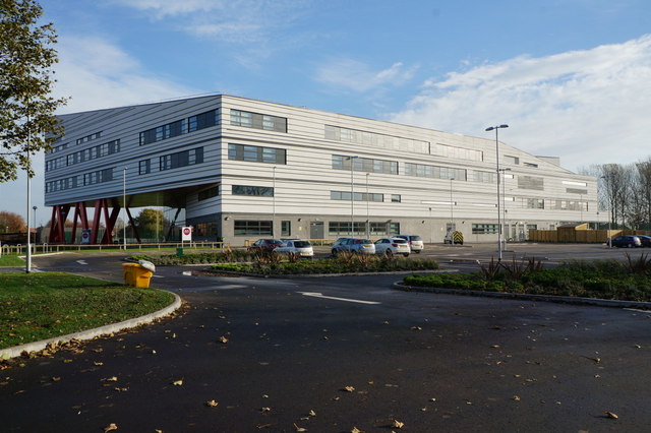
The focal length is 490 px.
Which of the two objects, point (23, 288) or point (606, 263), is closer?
point (23, 288)

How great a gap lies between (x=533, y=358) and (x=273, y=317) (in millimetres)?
5505

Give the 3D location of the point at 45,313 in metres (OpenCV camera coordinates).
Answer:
(-5.73, 1.99, 10.11)

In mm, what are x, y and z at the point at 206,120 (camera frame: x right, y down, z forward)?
(-13235, -10736, 55188)

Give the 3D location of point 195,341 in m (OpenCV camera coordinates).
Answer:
(-2.22, 2.13, 8.45)

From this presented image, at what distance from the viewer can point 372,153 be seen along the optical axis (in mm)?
66500

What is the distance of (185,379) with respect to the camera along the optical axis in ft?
20.1

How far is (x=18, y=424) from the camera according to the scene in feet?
15.3

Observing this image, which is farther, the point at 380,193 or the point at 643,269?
the point at 380,193

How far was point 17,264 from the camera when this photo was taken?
28688 millimetres

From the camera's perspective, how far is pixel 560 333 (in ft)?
29.2

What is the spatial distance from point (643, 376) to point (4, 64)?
1682 centimetres

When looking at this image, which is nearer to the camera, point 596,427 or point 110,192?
point 596,427

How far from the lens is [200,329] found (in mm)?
9461

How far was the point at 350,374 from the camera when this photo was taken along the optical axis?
6.34 metres

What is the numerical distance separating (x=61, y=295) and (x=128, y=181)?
54406 mm

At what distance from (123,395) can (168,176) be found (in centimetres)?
5575

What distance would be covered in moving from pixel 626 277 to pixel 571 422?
12.2m

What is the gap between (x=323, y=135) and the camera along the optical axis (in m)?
62.5

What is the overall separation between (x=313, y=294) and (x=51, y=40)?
36.9ft

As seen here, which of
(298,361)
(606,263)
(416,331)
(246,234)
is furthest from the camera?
(246,234)

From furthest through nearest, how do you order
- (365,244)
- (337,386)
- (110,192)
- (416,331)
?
1. (110,192)
2. (365,244)
3. (416,331)
4. (337,386)

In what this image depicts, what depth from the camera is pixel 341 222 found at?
63.3 m
